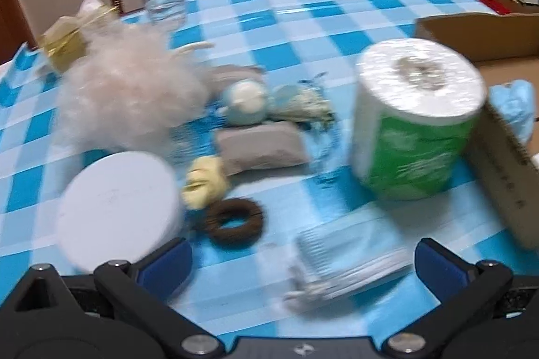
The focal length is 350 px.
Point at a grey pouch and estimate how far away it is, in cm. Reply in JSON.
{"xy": [264, 146], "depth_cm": 31.1}
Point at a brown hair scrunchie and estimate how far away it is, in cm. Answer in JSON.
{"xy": [222, 212], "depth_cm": 27.7}
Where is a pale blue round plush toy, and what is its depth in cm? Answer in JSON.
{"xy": [245, 99], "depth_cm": 31.7}
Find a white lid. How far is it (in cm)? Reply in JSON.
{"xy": [120, 208], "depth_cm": 21.0}
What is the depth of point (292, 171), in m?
0.32
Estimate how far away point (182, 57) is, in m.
0.33
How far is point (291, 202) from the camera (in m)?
0.29
